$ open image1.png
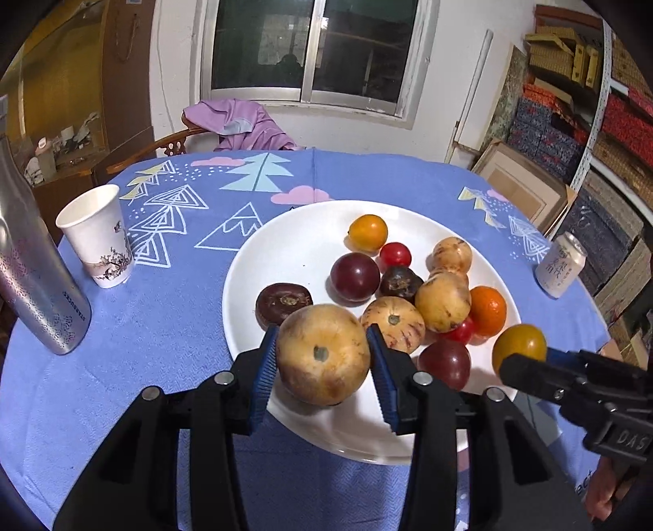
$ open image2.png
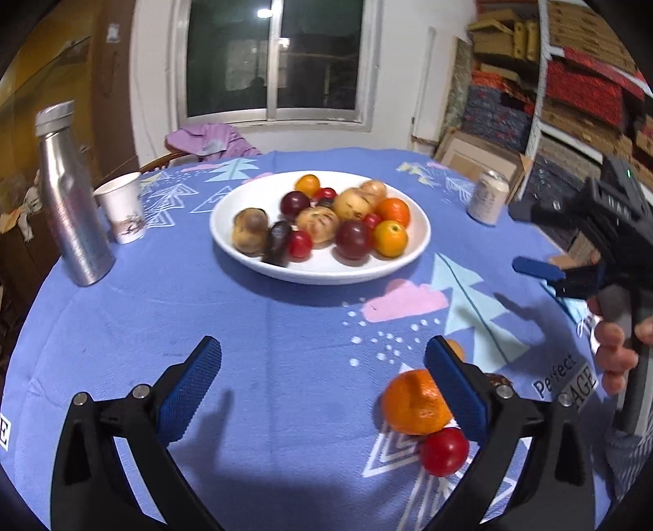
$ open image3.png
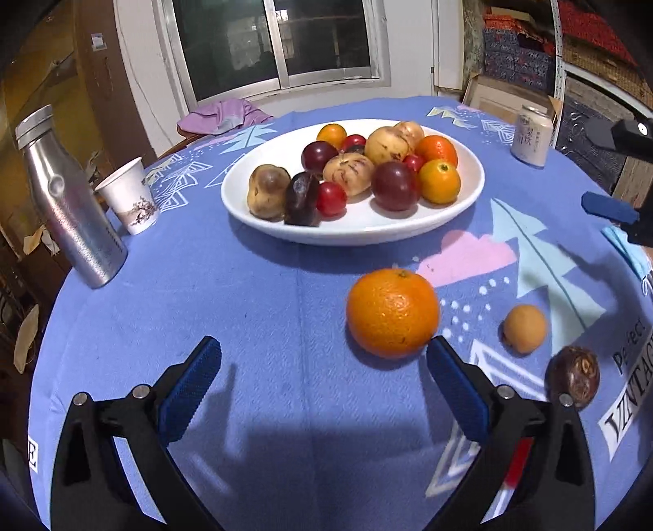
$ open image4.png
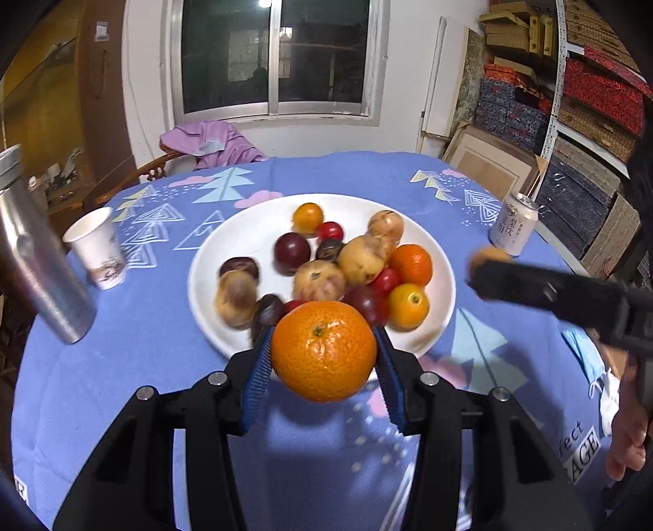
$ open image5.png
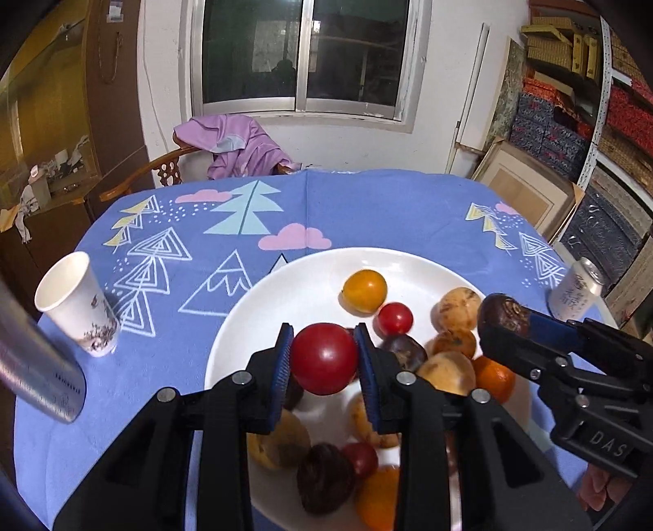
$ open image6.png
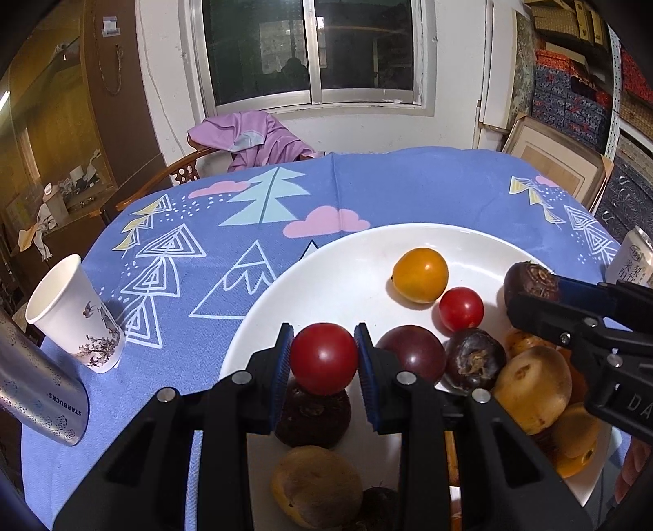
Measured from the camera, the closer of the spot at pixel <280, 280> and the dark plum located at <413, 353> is the dark plum located at <413, 353>.
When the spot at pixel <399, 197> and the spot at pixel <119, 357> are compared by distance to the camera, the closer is the spot at pixel <119, 357>.
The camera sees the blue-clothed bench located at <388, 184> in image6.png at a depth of 307 mm.
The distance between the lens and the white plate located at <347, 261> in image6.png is 179 mm.
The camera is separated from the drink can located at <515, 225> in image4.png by 288 mm.
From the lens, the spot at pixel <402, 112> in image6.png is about 1024 mm away.
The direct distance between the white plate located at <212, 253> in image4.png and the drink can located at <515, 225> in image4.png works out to 408 mm.
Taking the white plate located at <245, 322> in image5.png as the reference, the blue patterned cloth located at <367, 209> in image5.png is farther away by 179 mm.
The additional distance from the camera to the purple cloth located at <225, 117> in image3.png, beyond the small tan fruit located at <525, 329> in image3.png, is 759 mm.
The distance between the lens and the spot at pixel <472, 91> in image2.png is 1135 mm.
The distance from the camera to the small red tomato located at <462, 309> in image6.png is 137 mm.
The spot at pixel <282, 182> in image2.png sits 368 mm from the camera.
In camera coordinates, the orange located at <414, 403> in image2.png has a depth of 114 mm.
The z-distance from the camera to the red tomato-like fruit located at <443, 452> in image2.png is 102 mm.
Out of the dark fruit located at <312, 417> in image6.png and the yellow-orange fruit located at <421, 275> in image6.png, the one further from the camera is the yellow-orange fruit.
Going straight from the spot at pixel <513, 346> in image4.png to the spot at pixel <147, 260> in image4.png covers 451 mm.
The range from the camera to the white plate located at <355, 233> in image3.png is 141 mm.
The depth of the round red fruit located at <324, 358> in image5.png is 98 mm.
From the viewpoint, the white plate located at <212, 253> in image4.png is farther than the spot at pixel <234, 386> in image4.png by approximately 170 mm.
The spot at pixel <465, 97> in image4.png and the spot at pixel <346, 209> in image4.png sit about 1558 mm from each other.
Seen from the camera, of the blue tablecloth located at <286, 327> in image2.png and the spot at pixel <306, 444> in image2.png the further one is the blue tablecloth located at <286, 327> in image2.png.
